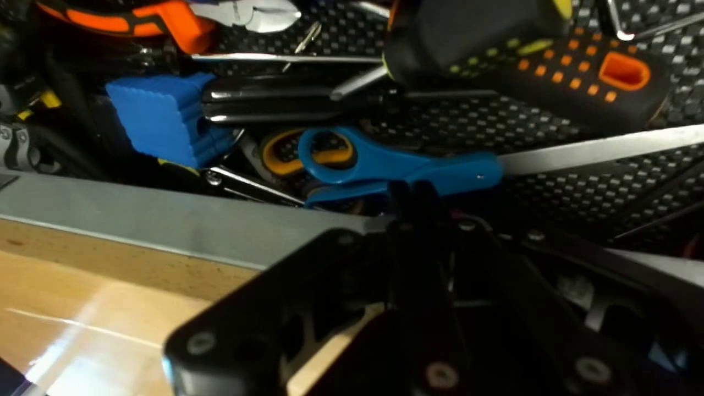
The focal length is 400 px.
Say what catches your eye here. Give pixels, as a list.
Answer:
- scissors [467,173]

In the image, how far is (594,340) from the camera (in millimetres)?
73

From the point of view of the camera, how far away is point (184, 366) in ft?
0.245

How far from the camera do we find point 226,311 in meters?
0.088

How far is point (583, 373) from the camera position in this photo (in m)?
0.067

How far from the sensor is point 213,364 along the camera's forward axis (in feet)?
0.245

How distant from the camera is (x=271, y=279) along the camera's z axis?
0.099 meters
